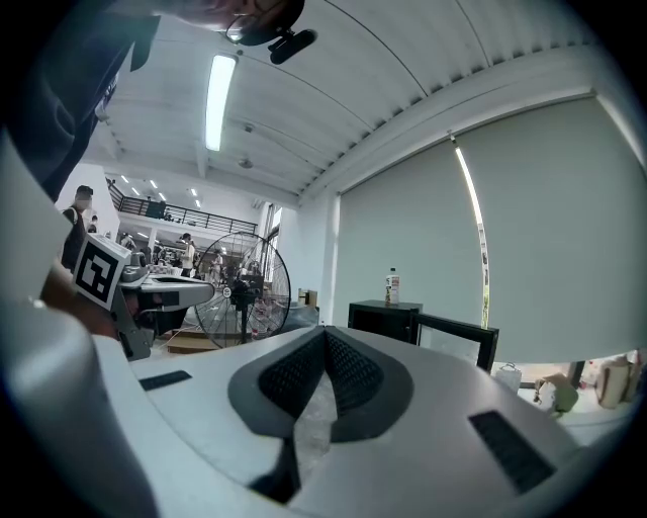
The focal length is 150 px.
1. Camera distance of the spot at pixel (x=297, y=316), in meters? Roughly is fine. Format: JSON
{"answer_m": 1.7}
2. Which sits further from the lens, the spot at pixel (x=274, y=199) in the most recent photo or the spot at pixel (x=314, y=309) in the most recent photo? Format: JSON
{"answer": "spot at pixel (x=274, y=199) in the most recent photo"}
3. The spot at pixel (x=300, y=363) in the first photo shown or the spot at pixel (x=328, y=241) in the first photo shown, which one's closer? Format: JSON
{"answer": "spot at pixel (x=300, y=363) in the first photo shown"}
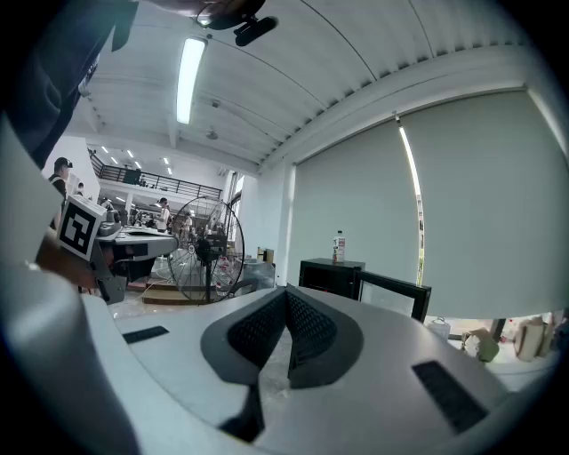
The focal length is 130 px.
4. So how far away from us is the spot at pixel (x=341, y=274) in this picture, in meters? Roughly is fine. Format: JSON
{"answer_m": 0.7}
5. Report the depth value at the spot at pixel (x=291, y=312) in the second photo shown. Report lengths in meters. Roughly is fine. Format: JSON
{"answer_m": 0.1}
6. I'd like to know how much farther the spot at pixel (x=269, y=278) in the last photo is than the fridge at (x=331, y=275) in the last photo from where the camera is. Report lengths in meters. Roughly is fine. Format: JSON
{"answer_m": 1.1}
